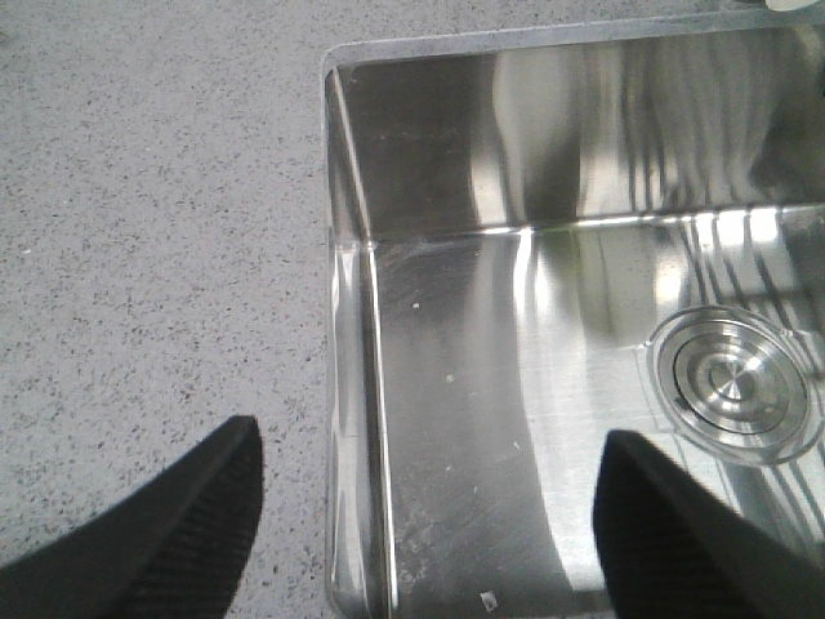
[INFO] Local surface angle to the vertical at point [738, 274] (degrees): 87 deg
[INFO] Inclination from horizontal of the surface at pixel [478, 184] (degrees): 87 deg
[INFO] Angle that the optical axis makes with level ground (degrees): 60 deg
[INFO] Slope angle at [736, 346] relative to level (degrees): 1 deg
